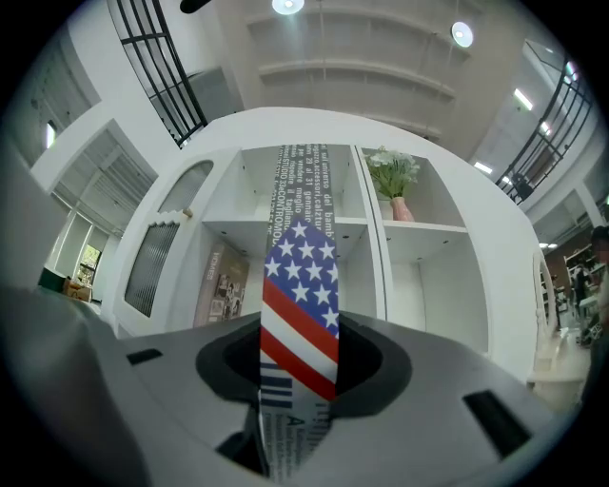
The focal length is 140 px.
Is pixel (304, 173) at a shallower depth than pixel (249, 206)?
Yep
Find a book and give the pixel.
(221, 287)
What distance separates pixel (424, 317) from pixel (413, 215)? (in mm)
Around 370 mm.
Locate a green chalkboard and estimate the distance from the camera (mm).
I don't see any green chalkboard in this image.
